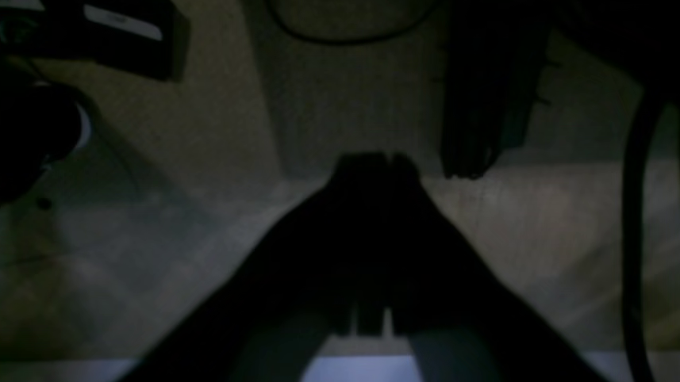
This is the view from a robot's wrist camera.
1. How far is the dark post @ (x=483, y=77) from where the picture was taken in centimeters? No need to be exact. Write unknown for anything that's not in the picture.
59
